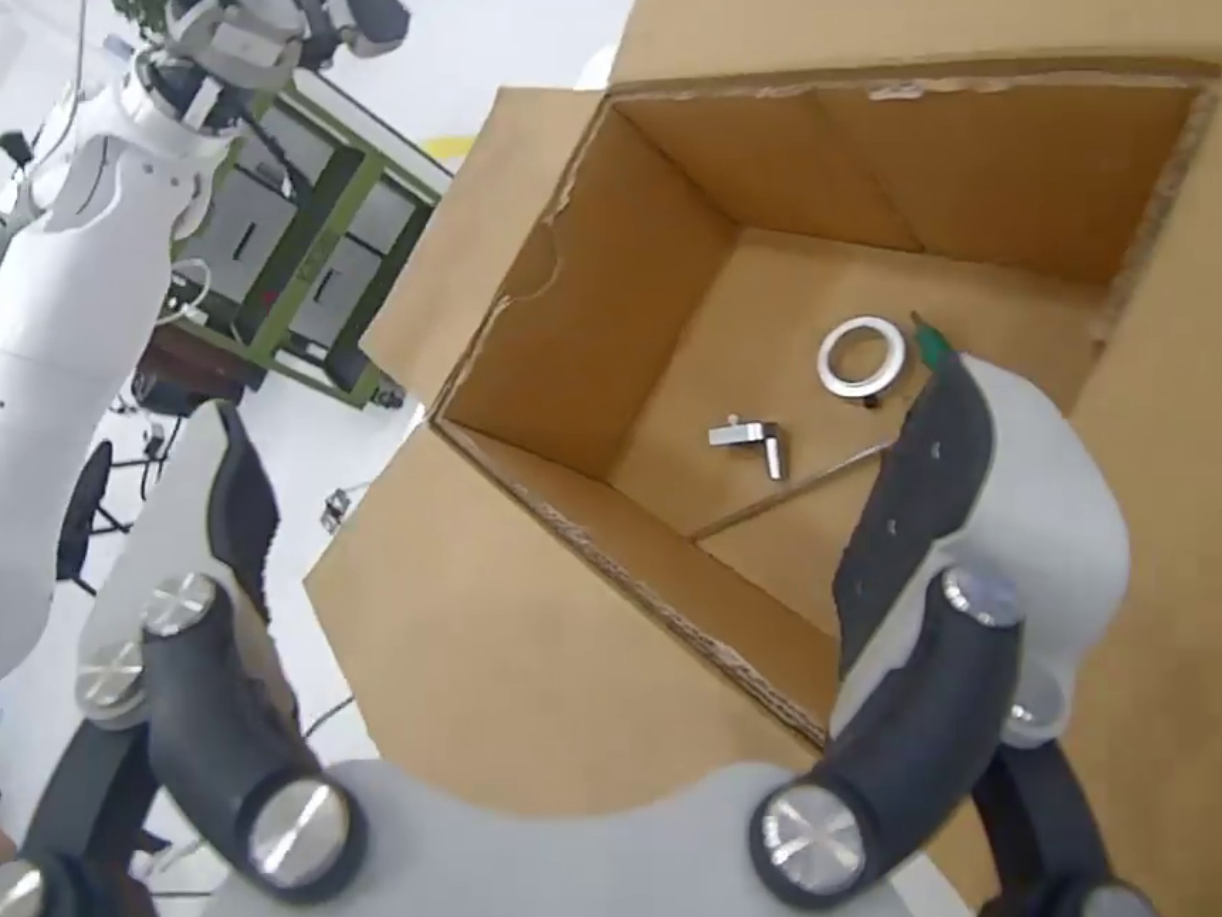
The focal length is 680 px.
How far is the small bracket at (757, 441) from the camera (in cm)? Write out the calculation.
Real size: about 4.4 cm
Edges: (724, 423), (787, 459)
Size in pixels = sqrt((787 - 724)^2 + (459 - 423)^2) = 73 px
Distance = focal length * real size / size in pixels = 680 * 4.4 / 73 = 41.0 cm
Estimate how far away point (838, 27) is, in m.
0.286
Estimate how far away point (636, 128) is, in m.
0.446
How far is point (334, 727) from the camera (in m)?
1.580
